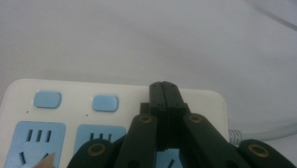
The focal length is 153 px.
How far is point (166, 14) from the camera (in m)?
0.173
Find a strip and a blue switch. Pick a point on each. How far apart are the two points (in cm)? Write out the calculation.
Strip: pixel (71, 91), depth ≈ 11.3 cm
Blue switch: pixel (106, 103), depth ≈ 11.1 cm
Gap in the image plane ≈ 2.8 cm
Depth gap = 11.3 - 11.1 = 0.2 cm
Total distance = √(gap in the image plane² + depth gap²) = √(2.8² + 0.2²) = 2.8 cm
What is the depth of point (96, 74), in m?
0.149
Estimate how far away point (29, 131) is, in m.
0.103
